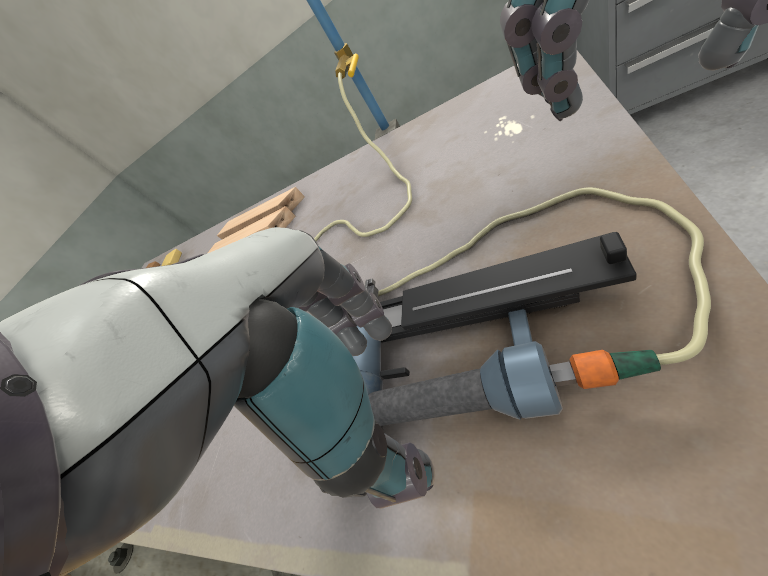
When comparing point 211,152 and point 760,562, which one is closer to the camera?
point 760,562

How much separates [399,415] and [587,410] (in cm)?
16.6

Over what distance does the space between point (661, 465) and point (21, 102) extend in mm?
3192

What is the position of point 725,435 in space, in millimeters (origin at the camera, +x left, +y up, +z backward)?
(-242, -104, -225)

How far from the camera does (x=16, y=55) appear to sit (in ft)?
5.649

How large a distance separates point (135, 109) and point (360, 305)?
250.8 cm

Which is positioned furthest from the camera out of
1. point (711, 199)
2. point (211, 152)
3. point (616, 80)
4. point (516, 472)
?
point (211, 152)

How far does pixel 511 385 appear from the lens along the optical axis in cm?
25.8

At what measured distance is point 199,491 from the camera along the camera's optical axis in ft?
1.475

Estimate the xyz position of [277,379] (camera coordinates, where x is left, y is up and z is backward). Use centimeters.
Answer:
(3.0, -2.6, -9.1)

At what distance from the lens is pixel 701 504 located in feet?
0.701

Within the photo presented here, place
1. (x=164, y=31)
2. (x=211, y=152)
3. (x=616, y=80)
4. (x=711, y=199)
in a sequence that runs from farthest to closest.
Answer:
(x=211, y=152), (x=164, y=31), (x=616, y=80), (x=711, y=199)

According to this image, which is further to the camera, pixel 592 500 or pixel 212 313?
pixel 592 500

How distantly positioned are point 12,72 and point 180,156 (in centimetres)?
86.4

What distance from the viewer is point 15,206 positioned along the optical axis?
1.811 meters

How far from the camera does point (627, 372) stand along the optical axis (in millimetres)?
242

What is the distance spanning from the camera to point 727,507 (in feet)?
0.681

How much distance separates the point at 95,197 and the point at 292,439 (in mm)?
2909

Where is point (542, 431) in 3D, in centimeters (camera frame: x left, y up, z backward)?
(-14.0, -12.7, -28.2)

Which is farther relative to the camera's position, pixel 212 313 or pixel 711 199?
pixel 711 199

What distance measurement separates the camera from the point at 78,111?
1951 millimetres

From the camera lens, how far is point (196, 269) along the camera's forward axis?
0.085 metres

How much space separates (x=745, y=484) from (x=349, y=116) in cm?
206.5
